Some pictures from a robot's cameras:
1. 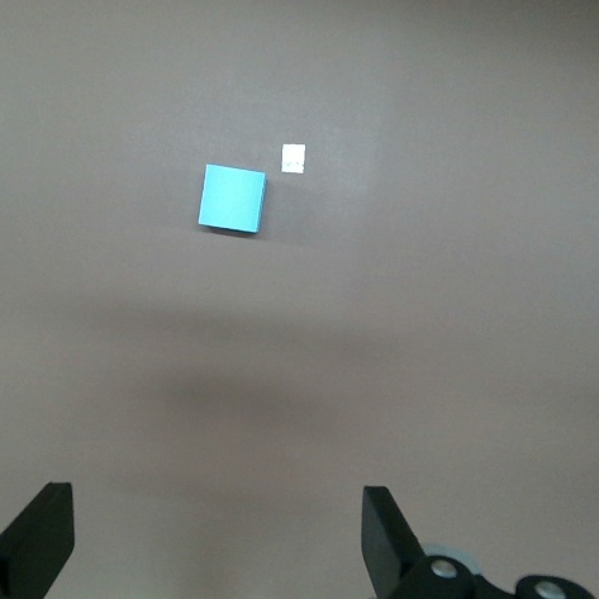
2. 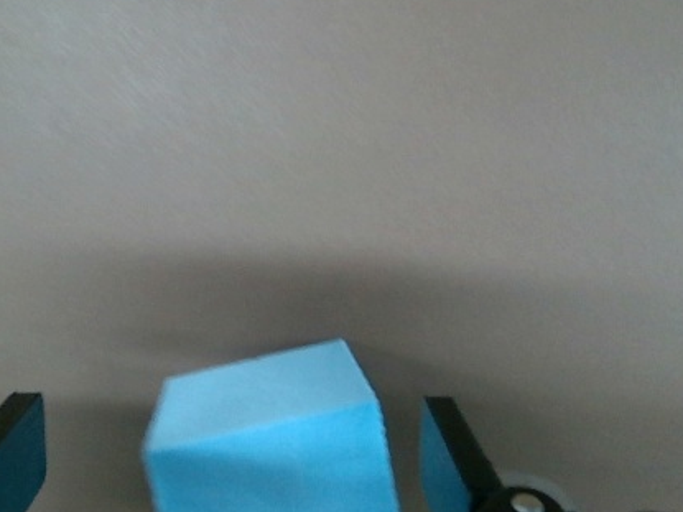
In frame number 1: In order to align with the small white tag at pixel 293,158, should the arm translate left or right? right
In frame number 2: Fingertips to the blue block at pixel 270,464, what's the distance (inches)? 0.8
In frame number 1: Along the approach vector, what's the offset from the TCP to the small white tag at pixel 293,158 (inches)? 15.3
